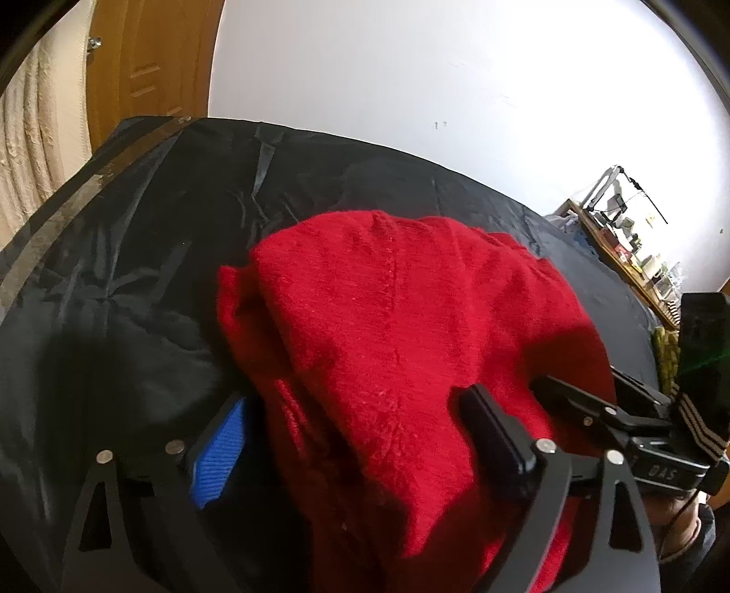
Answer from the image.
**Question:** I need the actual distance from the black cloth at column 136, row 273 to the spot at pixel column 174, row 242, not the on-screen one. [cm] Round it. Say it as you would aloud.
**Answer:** three centimetres

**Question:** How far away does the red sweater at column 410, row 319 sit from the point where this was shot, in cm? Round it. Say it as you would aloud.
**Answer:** eleven centimetres

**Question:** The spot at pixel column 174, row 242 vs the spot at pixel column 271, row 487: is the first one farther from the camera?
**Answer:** yes

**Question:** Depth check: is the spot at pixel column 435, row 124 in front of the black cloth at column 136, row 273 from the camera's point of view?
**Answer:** no

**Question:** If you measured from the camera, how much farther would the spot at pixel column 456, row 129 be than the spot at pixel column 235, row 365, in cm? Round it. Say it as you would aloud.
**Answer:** one hundred centimetres

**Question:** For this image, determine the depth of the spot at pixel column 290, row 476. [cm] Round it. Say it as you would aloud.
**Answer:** eight centimetres

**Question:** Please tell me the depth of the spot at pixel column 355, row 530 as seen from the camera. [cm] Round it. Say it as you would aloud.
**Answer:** seven centimetres

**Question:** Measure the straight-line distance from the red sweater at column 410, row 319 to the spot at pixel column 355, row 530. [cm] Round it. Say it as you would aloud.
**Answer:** eight centimetres

